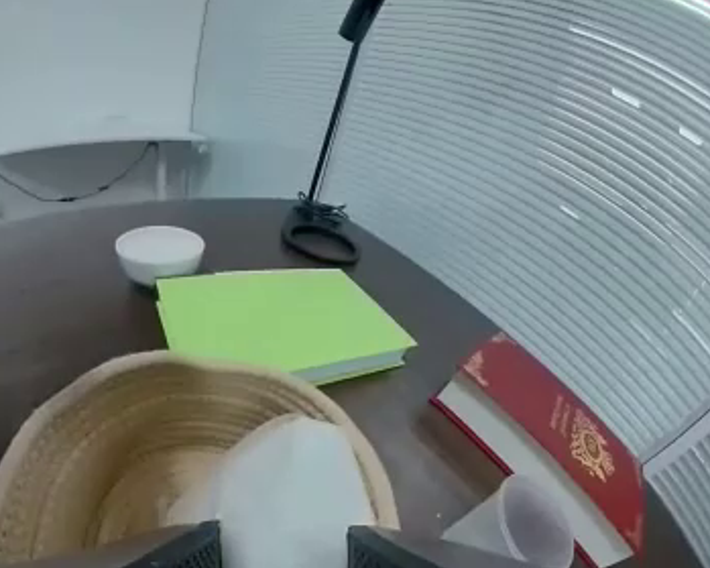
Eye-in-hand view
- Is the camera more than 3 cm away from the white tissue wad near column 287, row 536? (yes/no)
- Yes
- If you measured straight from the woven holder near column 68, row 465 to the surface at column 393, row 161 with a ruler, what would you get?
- 83.7 cm
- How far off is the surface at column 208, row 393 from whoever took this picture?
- 14.3 cm
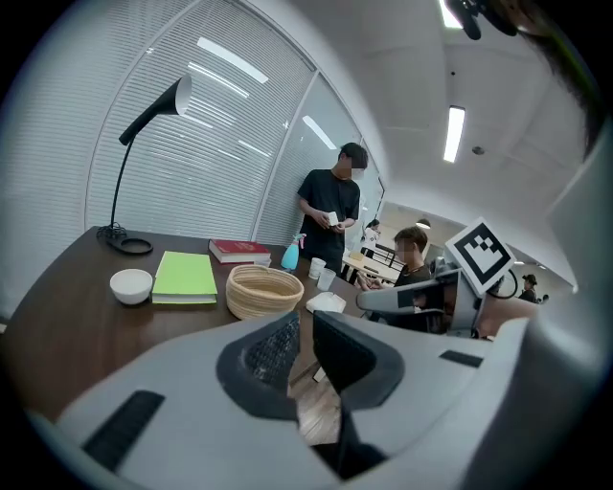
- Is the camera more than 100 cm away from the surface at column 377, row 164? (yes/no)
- Yes
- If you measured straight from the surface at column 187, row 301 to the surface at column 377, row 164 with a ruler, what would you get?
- 322.4 cm
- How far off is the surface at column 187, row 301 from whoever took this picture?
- 27.4 cm
